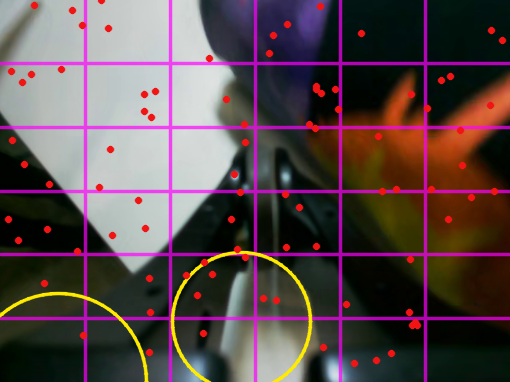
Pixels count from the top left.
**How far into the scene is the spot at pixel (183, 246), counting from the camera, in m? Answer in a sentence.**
The distance from the camera to the spot at pixel (183, 246) is 0.073 m.

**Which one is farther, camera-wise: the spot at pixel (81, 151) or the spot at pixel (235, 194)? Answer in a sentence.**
Between the spot at pixel (81, 151) and the spot at pixel (235, 194), the greater distance from the camera belongs to the spot at pixel (81, 151).

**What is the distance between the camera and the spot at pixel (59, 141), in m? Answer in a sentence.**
The estimated depth of the spot at pixel (59, 141) from the camera is 0.192 m.

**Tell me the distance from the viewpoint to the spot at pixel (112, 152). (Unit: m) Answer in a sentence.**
The depth of the spot at pixel (112, 152) is 0.175 m.

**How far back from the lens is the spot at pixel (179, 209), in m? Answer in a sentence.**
The spot at pixel (179, 209) sits 0.152 m from the camera.

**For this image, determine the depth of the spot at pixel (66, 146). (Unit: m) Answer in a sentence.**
From where the picture was taken, the spot at pixel (66, 146) is about 0.189 m away.

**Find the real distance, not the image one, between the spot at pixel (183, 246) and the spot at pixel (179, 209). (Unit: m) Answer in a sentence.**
The vector from the spot at pixel (183, 246) to the spot at pixel (179, 209) has a length of 0.082 m.

